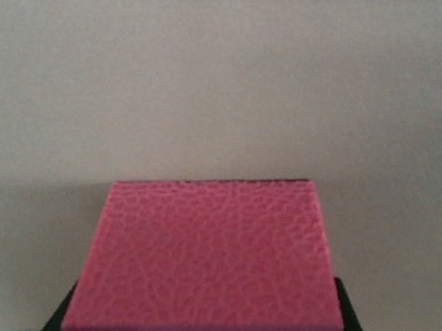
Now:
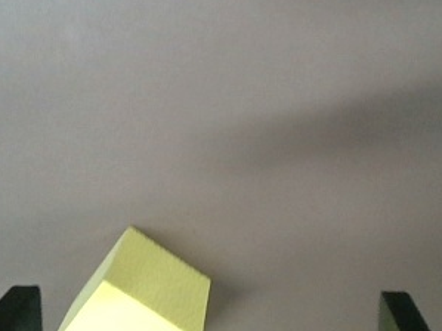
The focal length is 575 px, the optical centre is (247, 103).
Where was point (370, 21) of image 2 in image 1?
[35, 145]
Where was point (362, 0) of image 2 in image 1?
[24, 108]
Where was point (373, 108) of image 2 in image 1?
[29, 278]
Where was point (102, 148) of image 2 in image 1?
out of view
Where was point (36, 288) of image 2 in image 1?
on the gripper
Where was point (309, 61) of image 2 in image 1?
out of view
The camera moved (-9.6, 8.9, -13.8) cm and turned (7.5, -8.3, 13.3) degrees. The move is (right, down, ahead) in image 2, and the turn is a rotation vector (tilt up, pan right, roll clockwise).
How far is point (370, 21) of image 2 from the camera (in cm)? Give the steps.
Match in image 1: (35, 145)
Lens distortion: small
Corrected for the turn = (35, 145) rotated by (-7.5, 8.3, -13.3) degrees = (145, 256)
Disparity in y = 256 - 21 = 235 px
Pixels from centre = 256 - 103 = 153 px
Depth = (focal length * move down - pixels from centre * move ahead) / disparity = (575 * 8.9 - 153 * (-13.8)) / 235 = (5117.5 - (-2111.4)) / 235 = 7228.9 / 235 = 30.8 cm
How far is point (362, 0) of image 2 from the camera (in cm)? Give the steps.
Match in image 1: (24, 108)
Lens distortion: small
Corrected for the turn = (24, 108) rotated by (-7.5, 8.3, -13.3) degrees = (128, 222)
Disparity in x = 128 - 362 = -234 px
Pixels from centre = 128 - 247 = -119 px
Depth = (focal length * move right - pixels from centre * move ahead) / disparity = (575 * (-9.6) - (-119) * (-13.8)) / (-234) = (-5520 - 1642.2) / (-234) = -7162.2 / (-234) = 30.6 cm
